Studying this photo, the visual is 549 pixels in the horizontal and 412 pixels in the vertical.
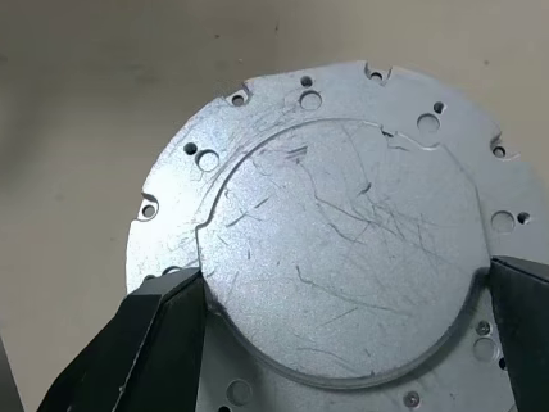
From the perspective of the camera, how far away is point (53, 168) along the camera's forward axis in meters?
0.17

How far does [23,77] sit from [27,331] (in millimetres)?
86

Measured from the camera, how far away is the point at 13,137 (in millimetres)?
169

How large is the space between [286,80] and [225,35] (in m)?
0.07

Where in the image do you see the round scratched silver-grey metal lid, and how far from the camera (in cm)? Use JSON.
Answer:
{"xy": [335, 262], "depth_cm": 9.9}

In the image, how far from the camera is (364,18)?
6.79 inches

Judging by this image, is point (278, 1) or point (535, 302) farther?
point (278, 1)

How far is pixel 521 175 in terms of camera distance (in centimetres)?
10.6

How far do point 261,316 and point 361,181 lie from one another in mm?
34

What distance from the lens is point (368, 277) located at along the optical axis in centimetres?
9.8

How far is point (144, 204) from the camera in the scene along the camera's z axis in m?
0.11

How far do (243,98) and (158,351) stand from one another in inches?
2.51

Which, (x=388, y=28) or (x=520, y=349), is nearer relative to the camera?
(x=520, y=349)

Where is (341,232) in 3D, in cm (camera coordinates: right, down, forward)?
(1.3, 0.5, 10.0)

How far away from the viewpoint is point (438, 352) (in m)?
0.10

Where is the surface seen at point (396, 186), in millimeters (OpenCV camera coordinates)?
(25, -4, 102)

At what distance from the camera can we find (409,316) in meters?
0.10

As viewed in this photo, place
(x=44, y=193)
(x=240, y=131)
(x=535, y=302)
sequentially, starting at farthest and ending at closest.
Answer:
(x=44, y=193) > (x=240, y=131) > (x=535, y=302)
